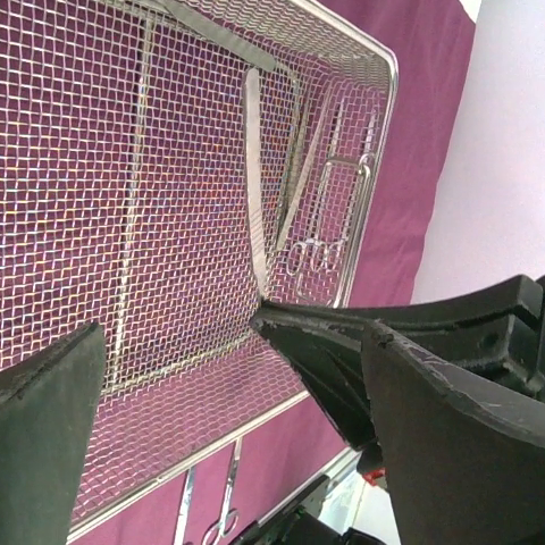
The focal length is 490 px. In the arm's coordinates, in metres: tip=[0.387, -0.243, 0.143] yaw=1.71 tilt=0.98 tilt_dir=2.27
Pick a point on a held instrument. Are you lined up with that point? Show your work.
Held instrument: pixel (252, 169)
Spot straight below the gripper: (14, 243)
Error right in the image ~ 0.175 m
Error up in the image ~ 0.004 m
Image right, in the arm's axes = (cos(yaw), sin(yaw)) = (cos(1.71), sin(1.71)) = (-0.139, 0.990)
Image up, in the arm's axes = (-sin(yaw), cos(yaw)) = (-0.990, -0.139)
Move = error right * image right + error up * image up = 0.175 * (-0.139, 0.990) + 0.004 * (-0.990, -0.139) = (-0.028, 0.173) m
New position = tip + move = (0.387, -0.243) + (-0.028, 0.173) = (0.359, -0.070) m
Length of the move = sqrt((-0.028)**2 + 0.173**2) = 0.175 m
Lined up (within 0.02 m)? 0.175 >= 0.02, so no
